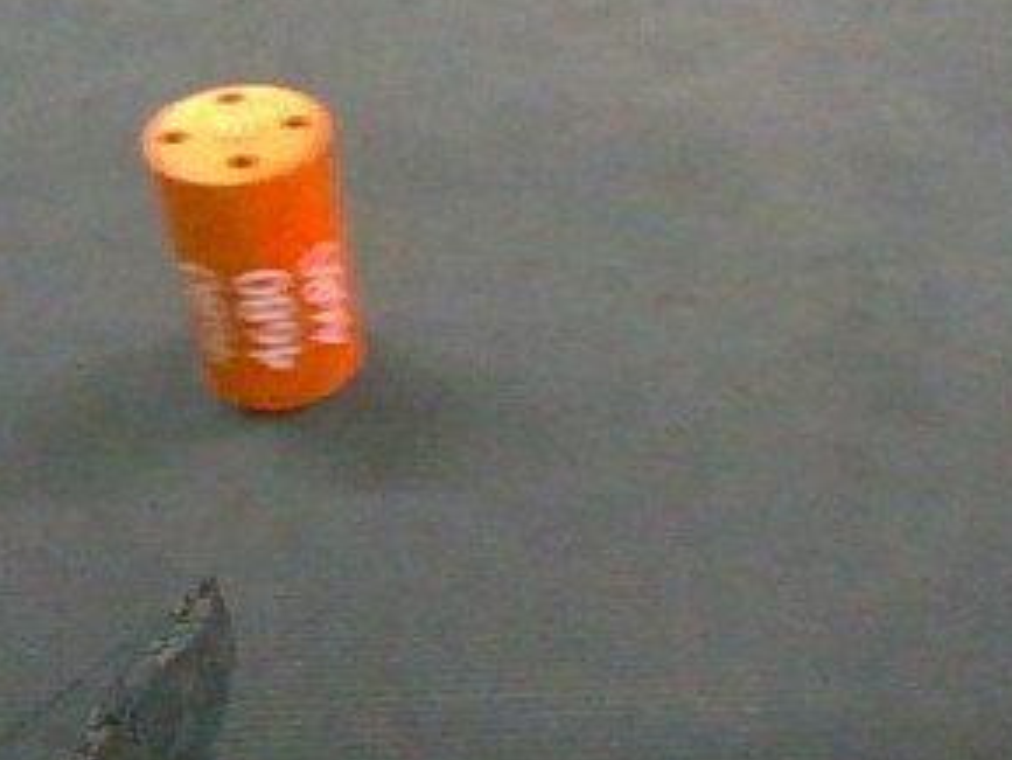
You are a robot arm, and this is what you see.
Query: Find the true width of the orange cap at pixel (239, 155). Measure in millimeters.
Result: Approximately 42 mm.
